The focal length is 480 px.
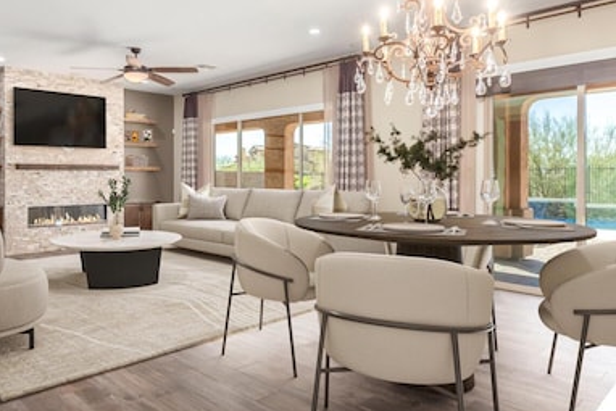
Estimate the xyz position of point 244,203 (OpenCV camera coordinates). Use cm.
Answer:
(-88, -3, 634)

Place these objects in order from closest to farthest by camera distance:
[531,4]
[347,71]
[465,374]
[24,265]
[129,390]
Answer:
[465,374] < [129,390] < [24,265] < [531,4] < [347,71]

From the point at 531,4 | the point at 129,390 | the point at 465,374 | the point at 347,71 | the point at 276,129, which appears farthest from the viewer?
the point at 276,129

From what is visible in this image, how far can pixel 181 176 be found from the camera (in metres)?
8.23

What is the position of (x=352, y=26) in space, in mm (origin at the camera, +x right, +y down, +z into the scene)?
(417, -1797, 4826)

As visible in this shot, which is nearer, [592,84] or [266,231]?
[266,231]

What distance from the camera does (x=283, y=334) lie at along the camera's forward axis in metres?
3.20

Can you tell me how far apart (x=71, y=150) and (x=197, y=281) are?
147 inches

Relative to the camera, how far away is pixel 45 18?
4142mm

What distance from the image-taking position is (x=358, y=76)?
3121 mm

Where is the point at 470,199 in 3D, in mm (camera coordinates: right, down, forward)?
(1527, -81, 5001)

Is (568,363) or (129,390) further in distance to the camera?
(568,363)

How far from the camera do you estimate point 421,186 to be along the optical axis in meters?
2.85

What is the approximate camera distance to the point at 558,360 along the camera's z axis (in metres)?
3.01

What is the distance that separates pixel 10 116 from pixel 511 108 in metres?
6.20

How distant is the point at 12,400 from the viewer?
204cm

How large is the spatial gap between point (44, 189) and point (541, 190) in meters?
6.21

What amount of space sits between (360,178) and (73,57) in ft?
12.8

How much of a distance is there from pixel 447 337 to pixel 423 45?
1.94 m

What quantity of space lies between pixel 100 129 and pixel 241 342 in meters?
5.35

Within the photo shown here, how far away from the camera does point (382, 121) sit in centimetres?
574

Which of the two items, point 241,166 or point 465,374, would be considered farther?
point 241,166

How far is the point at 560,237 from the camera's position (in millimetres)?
2150
